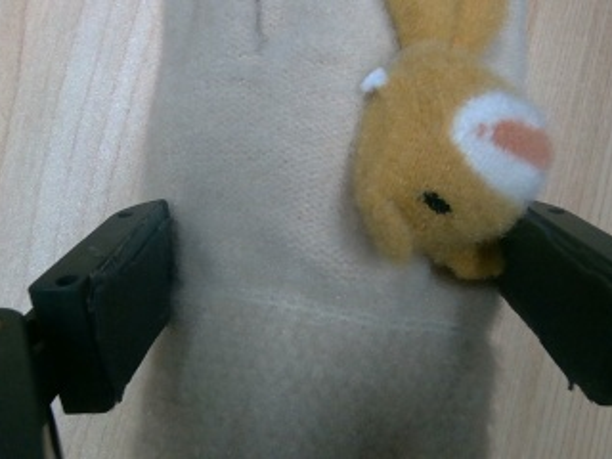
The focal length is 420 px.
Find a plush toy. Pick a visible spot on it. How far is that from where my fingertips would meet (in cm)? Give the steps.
Where the fingertips would meet: pixel (326, 211), depth ≈ 10.8 cm
Plush toy: pixel (452, 157), depth ≈ 6.9 cm
Forward = object depth - fingertip depth = 6.9 - 10.8 = -3.9 cm
Right of the fingertips ≈ 1.9 cm
Down from the fingertips ≈ -0.7 cm
Total distance = √(forward² + right² + down²) = √((-3.9)² + 1.9² + (-0.7)²) = 4.4 cm
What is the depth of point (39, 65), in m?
0.115
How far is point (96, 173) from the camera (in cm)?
11.5
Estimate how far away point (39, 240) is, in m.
0.112
